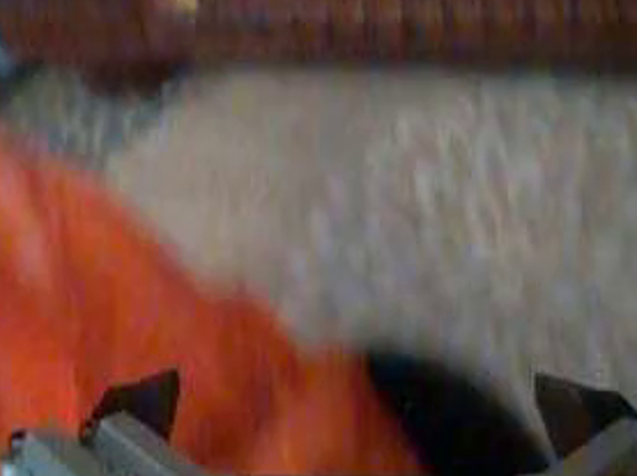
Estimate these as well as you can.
Q1. Which one is more in the foreground, the spot at pixel (295, 141) or the spot at pixel (541, 182)?
A1. In this photo, of the spot at pixel (295, 141) and the spot at pixel (541, 182), the one closer to the camera is the spot at pixel (541, 182).

Q2. i need the depth for the spot at pixel (635, 127)
In m, please. No need to be exact.
A2. From the lens, the spot at pixel (635, 127) is about 0.76 meters away.

Q3. Need depth of the spot at pixel (463, 70) from the camera. In m, please. No need to be exact.
A3. Relative to the camera, the spot at pixel (463, 70) sits at a depth of 0.87 meters.

Q4. The spot at pixel (93, 5) from the spot at pixel (426, 175), distance, in m? No need to be exact.
A4. The spot at pixel (93, 5) and the spot at pixel (426, 175) sit about 0.42 meters from each other.

Q5. What's the camera's distance to the spot at pixel (426, 175), in m? No need to be exact.
A5. Judging by eye, the spot at pixel (426, 175) is 0.81 meters from the camera.

Q6. Can you tell how far the spot at pixel (93, 5) is from the camera, in m? No need to be exact.
A6. Measured from the camera, the spot at pixel (93, 5) is 0.88 meters away.

